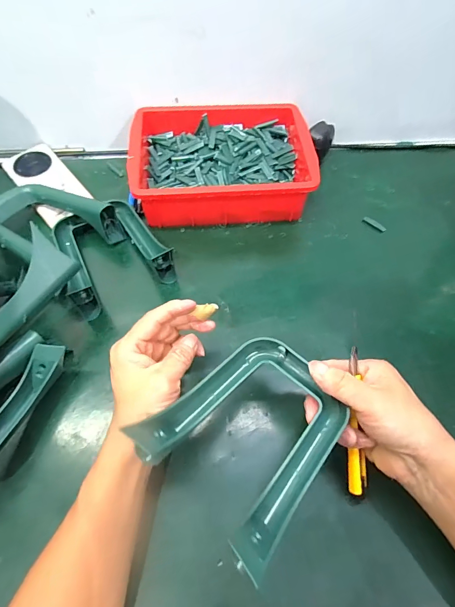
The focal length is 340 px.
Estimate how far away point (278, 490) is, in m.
0.246
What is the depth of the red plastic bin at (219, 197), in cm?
50.4
